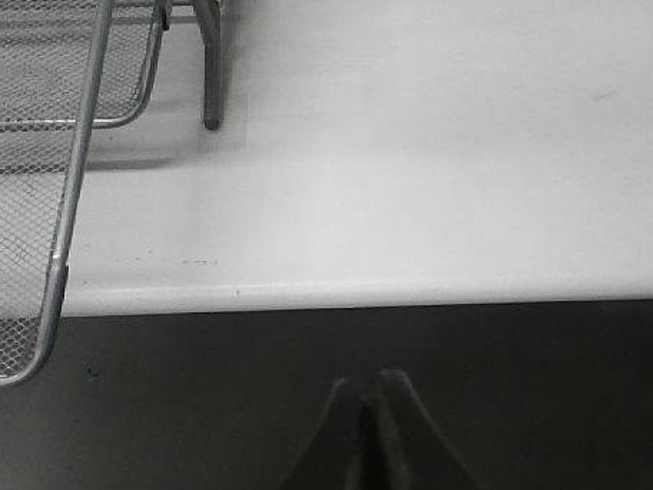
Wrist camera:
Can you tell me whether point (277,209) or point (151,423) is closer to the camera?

It looks like point (277,209) is nearer.

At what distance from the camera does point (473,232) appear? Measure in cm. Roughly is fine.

Depth: 40 cm.

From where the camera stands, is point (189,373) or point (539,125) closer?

Point (539,125) is in front.

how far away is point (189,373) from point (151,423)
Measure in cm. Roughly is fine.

The distance is about 10 cm.

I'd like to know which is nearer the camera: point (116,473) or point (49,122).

Going with point (49,122).

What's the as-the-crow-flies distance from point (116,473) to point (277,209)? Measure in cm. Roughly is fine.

approx 84 cm

